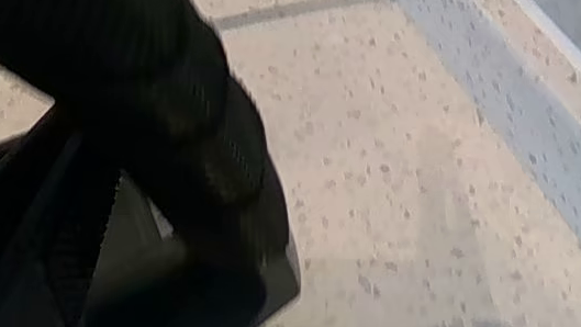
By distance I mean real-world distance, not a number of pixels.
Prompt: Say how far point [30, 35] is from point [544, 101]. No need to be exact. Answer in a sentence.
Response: I get 19cm.

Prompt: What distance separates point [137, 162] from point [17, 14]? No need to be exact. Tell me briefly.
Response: 3cm

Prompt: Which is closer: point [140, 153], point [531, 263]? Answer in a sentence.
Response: That's point [140, 153].

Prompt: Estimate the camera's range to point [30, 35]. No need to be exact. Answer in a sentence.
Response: Point [30, 35] sits about 8cm away.

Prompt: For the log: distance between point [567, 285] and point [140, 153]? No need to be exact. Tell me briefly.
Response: Around 17cm.

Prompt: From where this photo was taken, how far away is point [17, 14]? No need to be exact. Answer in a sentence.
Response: I'd say 8cm.

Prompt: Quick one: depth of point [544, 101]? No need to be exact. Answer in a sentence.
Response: It's 23cm away.

